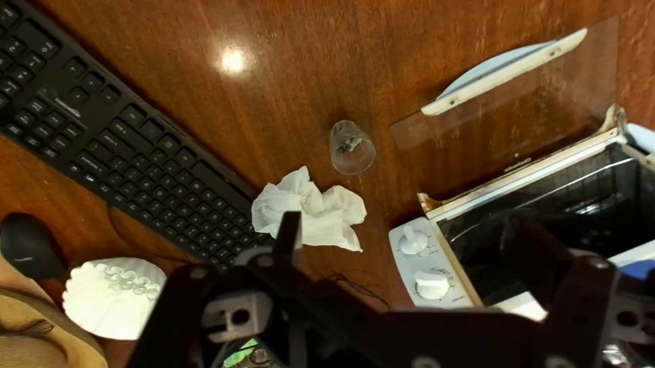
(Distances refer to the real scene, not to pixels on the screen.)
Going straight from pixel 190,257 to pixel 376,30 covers 409 mm.
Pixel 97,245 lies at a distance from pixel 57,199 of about 83 mm.
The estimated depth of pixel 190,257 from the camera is 561 mm.
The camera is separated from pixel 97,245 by 527 mm.
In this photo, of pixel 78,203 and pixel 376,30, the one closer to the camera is pixel 376,30.
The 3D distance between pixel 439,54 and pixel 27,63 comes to 429 mm.
